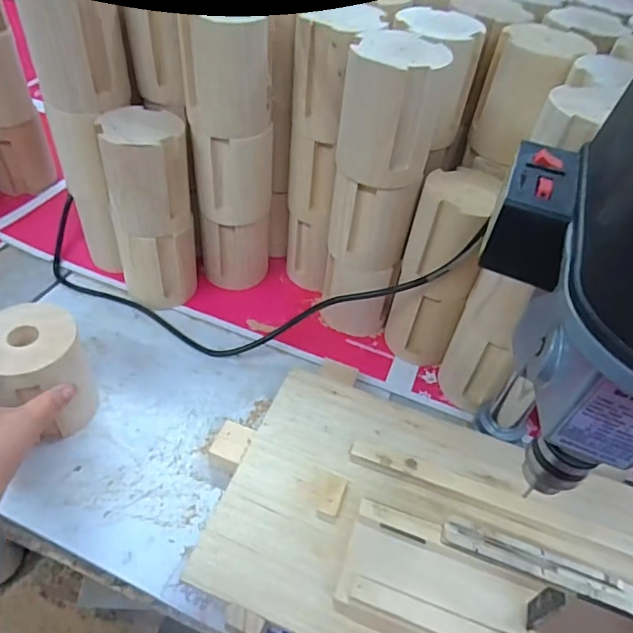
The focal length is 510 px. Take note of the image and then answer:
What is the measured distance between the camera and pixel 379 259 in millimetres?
501

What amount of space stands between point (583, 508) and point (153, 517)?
35.7 centimetres

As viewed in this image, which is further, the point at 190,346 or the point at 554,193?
the point at 190,346

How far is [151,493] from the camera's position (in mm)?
436

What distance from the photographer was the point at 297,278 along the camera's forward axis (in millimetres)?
630

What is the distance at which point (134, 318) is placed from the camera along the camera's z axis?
57.1 cm

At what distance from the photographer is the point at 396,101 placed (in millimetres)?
383

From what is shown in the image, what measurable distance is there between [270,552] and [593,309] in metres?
0.295

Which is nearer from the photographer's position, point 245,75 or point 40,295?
point 245,75

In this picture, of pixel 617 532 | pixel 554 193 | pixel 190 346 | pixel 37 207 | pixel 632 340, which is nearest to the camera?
pixel 632 340

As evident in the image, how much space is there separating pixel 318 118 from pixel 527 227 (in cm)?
27.5

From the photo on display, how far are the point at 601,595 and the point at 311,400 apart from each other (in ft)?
0.863

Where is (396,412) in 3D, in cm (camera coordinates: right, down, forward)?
(7.4, 9.0, 47.6)

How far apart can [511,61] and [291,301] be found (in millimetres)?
332

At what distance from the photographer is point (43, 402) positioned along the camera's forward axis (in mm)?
380

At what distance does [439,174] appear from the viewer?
18.42 inches

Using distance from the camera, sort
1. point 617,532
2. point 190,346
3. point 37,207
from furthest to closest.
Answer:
point 37,207 > point 190,346 > point 617,532

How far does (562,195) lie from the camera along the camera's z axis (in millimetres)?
264

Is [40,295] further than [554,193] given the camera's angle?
Yes

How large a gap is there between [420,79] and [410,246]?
16.4cm

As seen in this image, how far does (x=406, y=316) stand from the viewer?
530 mm

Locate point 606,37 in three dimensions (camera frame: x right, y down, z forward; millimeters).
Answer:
(254, -244, 446)

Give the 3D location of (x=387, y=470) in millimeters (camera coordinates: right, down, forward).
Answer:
(60, 130, 430)
